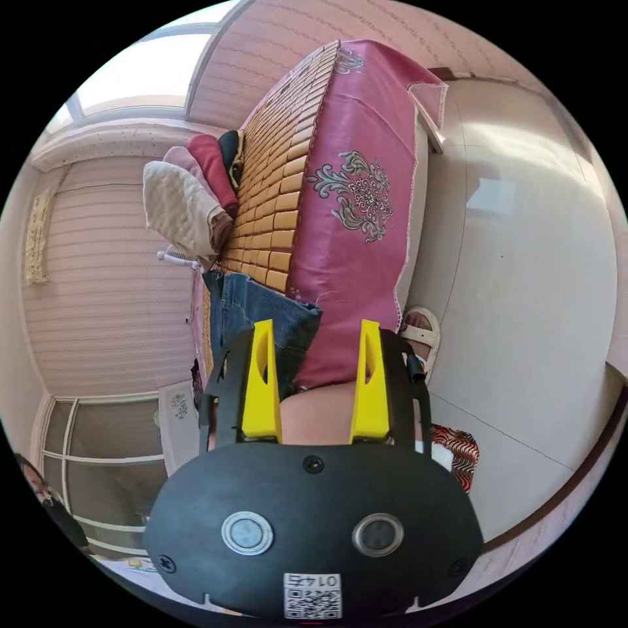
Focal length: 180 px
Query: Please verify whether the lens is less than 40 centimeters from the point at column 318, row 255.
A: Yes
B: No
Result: A
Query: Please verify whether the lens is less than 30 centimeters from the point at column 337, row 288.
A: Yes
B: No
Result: A
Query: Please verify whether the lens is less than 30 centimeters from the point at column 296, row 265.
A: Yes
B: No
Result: A
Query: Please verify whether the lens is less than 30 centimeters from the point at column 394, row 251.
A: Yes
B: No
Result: A
